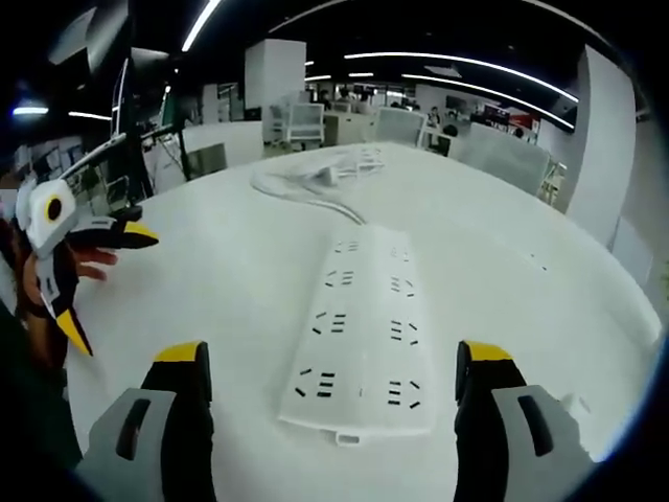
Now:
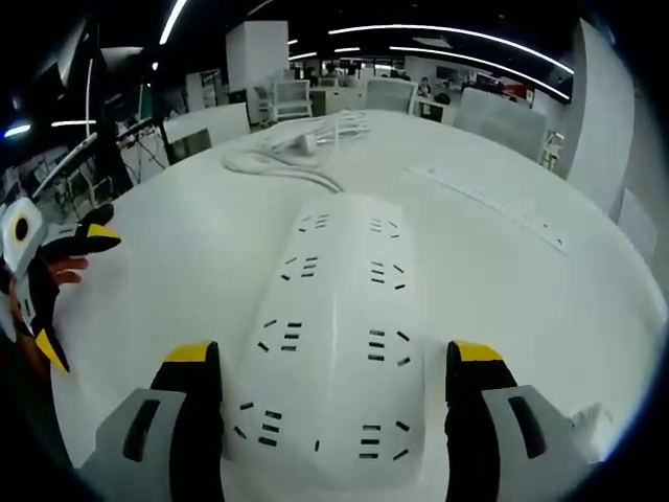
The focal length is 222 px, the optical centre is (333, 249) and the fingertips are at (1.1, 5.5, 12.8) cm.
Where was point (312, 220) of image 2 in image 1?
[345, 245]
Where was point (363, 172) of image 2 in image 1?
[380, 206]
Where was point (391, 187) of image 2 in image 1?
[405, 221]
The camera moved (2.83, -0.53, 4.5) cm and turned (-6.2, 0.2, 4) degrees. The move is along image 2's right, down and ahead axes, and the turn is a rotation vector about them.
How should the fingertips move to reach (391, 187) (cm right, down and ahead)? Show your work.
Match in image 1: (405, 221)
Lens distortion: small
Corrected for the turn = (405, 221) rotated by (6.2, -0.2, -4) degrees = (403, 191)
Shift in x = 403 - 391 = 12 px
Pixels from centre = 403 - 333 = 70 px
Depth = (focal length · move right - pixels from centre · move ahead) / shift = (222 · 2.83 - 70 · 4.5) / 12 = (628.26 - 315) / 12 = 313.26 / 12 = 26.1 cm
Right of the camera ≈ 7.2 cm
Down from the camera ≈ -7.6 cm
Offset = (right, down, depth) - fingertips = (7.2, -7.6, 26.1) - (1.1, 5.5, 12.8) = (6.1, -13.1, 13.3) cm
Between the fingers? no
